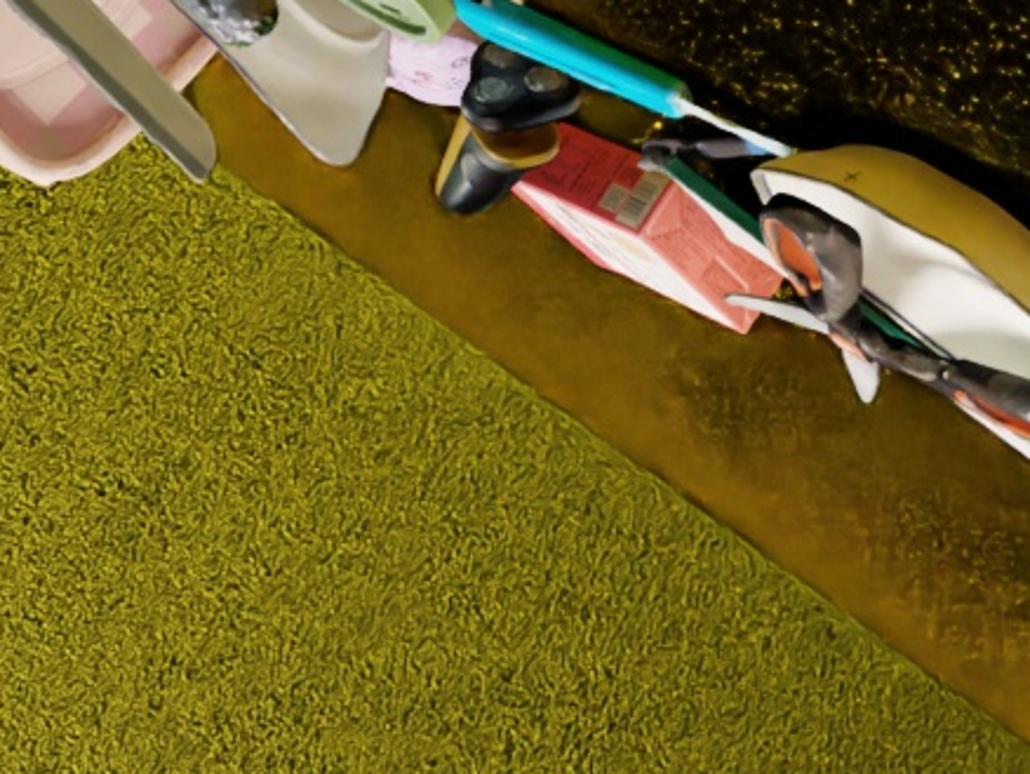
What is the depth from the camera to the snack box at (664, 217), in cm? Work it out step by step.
Edge pixels: (538, 166), (756, 323)
Physical size across the view ≈ 14.8 cm
Size in the image = sqrt((756 - 538)^2 + (323 - 166)^2) = 269 px
Focal length ≈ 2160 px
Distance = focal length * physical size / size in the image = 2160 * 14.8 / 269 = 118.8 cm
